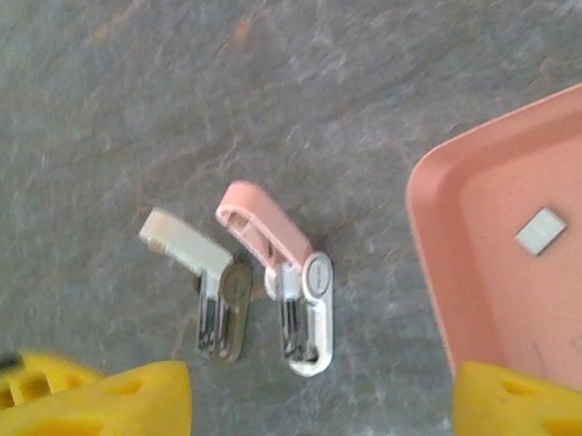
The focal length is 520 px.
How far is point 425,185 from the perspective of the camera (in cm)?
21.2

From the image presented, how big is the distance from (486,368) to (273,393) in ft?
0.779

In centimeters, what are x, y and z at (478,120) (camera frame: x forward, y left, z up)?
(23.5, -8.9, 4.6)

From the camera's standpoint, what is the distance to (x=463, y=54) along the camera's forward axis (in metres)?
0.240

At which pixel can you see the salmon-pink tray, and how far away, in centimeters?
(427, 212), 21.4 centimeters

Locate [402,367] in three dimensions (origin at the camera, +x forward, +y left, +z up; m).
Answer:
(0.256, -0.056, -0.074)

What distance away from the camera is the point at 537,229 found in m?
0.211

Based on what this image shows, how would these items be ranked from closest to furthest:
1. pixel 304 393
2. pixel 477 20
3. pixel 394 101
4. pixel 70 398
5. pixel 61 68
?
pixel 70 398
pixel 477 20
pixel 394 101
pixel 304 393
pixel 61 68

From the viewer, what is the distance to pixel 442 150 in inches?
7.94

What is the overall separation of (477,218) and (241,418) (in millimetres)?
189

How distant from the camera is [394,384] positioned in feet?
0.847

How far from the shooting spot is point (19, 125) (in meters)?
0.511

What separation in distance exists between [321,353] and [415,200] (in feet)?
0.358

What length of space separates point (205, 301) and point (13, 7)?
417 millimetres

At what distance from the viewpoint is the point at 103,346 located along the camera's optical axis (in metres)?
0.410

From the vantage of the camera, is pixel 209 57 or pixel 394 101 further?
pixel 209 57

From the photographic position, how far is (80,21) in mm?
451
